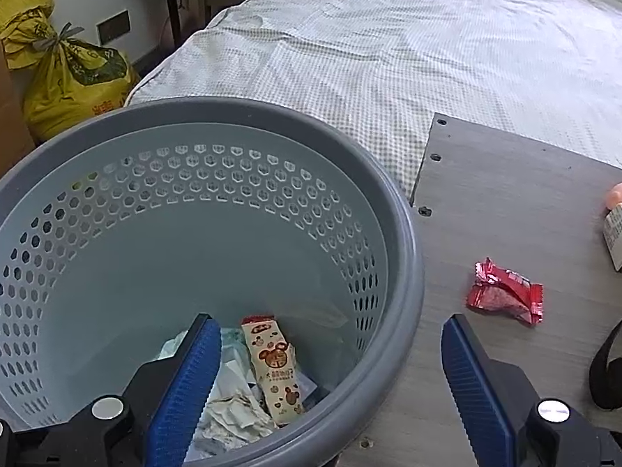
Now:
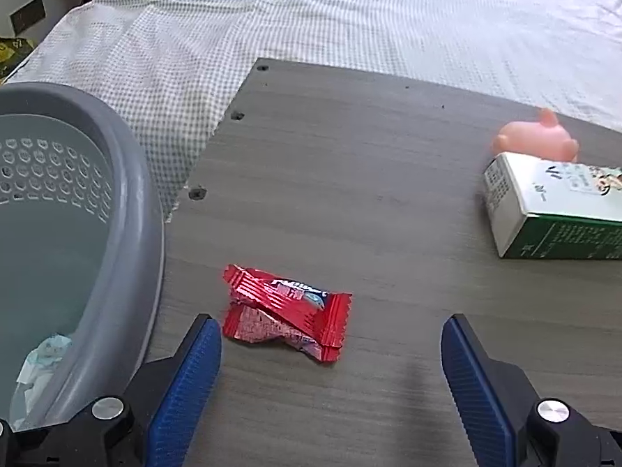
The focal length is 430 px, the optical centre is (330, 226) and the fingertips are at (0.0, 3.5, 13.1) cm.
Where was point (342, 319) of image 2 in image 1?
[539, 299]
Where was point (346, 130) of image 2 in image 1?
[510, 178]
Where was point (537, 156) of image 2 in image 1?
out of view
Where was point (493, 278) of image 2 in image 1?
[612, 284]
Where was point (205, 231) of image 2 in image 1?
[436, 239]
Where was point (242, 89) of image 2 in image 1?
[425, 136]
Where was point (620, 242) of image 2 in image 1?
out of view
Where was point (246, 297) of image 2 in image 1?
[494, 279]
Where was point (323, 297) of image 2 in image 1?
[529, 284]
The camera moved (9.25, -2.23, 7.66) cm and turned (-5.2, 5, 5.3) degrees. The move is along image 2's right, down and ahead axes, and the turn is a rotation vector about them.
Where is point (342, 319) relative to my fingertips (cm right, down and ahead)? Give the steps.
Same point in image 1: (539, 299)
Lens distortion: too large to triangulate
Depth ~ 14.7 cm
Right of the camera = (x - centre x) * depth / focal length = (342 - 330) * 14.7 / 430 = 0.4 cm
Down from the camera = (y - centre y) * depth / focal length = (319 - 226) * 14.7 / 430 = 3.2 cm
From the fingertips = (right, down, depth) - fingertips = (0.4, 3.2, 14.7) - (0.0, 3.5, 13.1) = (0.4, -0.3, 1.6) cm
Between the fingers? no
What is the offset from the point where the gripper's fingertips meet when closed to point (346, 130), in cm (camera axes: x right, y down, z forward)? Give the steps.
Same point in image 1: (510, 178)
Lens distortion: too large to triangulate
Depth ~ 21.7 cm
Right of the camera = (x - centre x) * depth / focal length = (346 - 330) * 21.7 / 430 = 0.8 cm
Down from the camera = (y - centre y) * depth / focal length = (130 - 226) * 21.7 / 430 = -4.8 cm
From the fingertips = (right, down, depth) - fingertips = (0.8, -4.8, 21.7) - (0.0, 3.5, 13.1) = (0.8, -8.3, 8.6) cm
Between the fingers? no
